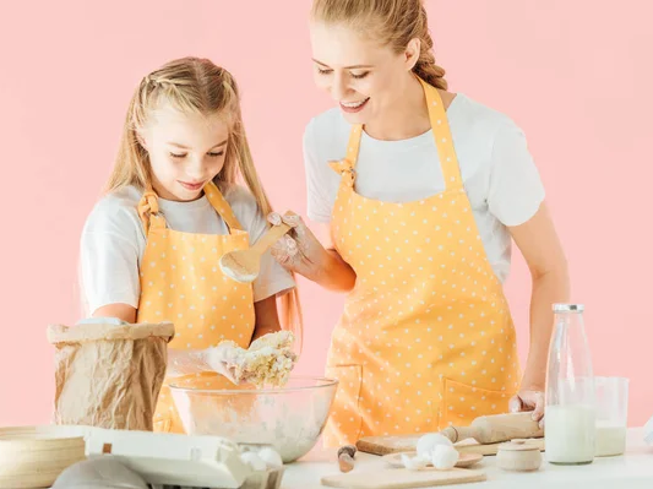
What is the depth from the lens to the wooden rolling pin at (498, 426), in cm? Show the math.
Opposite edges: (444, 435), (542, 424)
Actual span across the line of sight ≈ 16.8 cm
Span in the image = sqrt((542 - 444)^2 + (435 - 424)^2) = 99 px
Focal length ≈ 1550 px
Distance = focal length * actual span / span in the image = 1550 * 16.8 / 99 = 263.0 cm
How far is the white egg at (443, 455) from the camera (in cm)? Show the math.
Opposite edges: (430, 457), (459, 457)
Actual span across the line of sight ≈ 4.4 cm
Span in the image = 459 - 430 = 29 px
Distance = focal length * actual span / span in the image = 1550 * 4.4 / 29 = 235.2 cm
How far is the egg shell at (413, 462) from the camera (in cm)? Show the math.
Opposite edges: (401, 460), (430, 464)
Actual span across the line of sight ≈ 4.5 cm
Span in the image = sqrt((430 - 401)^2 + (464 - 460)^2) = 29 px
Distance = focal length * actual span / span in the image = 1550 * 4.5 / 29 = 240.5 cm
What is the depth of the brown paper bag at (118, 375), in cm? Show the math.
Opposite edges: (47, 335), (173, 335)
Actual span across the line of sight ≈ 19.5 cm
Span in the image = 173 - 47 = 126 px
Distance = focal length * actual span / span in the image = 1550 * 19.5 / 126 = 239.9 cm
